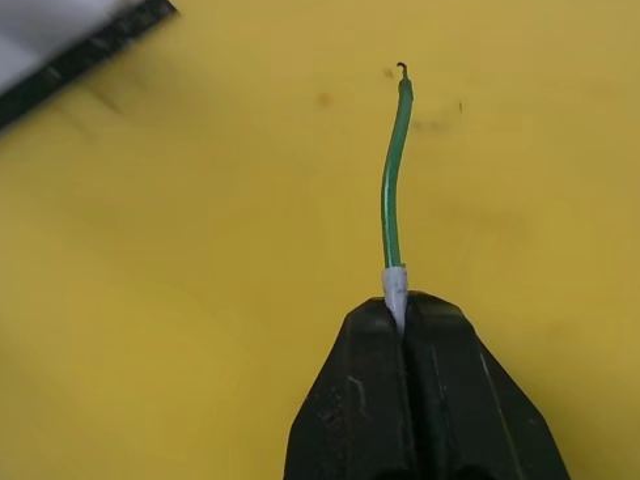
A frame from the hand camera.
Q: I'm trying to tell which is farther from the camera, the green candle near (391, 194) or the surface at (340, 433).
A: The green candle near (391, 194).
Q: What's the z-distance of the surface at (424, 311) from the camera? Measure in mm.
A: 83 millimetres.
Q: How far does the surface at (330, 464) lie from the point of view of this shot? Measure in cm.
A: 6.0 centimetres.
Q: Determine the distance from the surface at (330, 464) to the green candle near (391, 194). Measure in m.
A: 0.063 metres.
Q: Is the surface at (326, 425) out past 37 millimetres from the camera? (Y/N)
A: Y.
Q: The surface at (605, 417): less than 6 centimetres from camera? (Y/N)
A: N.
